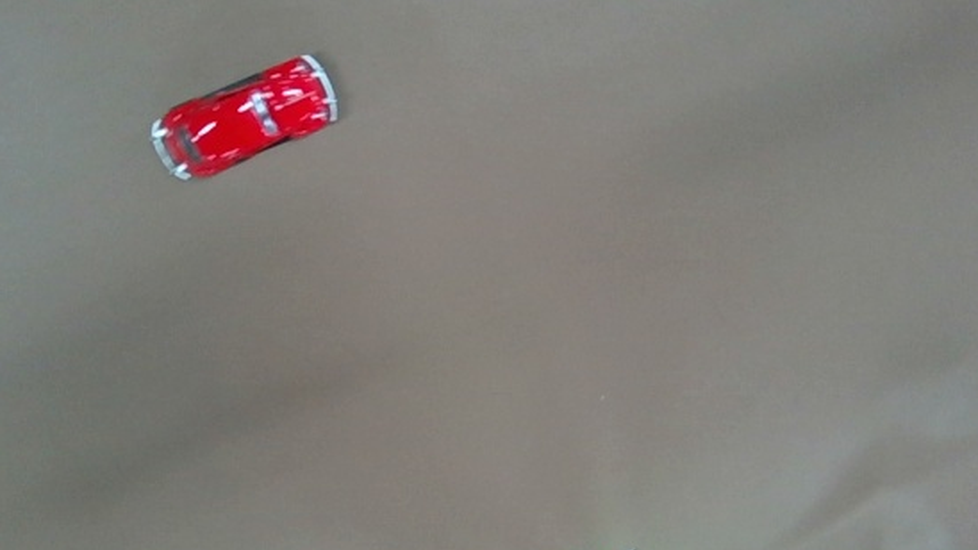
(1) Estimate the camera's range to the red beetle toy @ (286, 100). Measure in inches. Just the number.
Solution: 17.1
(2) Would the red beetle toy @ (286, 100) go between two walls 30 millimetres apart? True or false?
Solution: false
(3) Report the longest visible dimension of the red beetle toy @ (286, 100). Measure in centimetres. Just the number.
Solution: 12.2
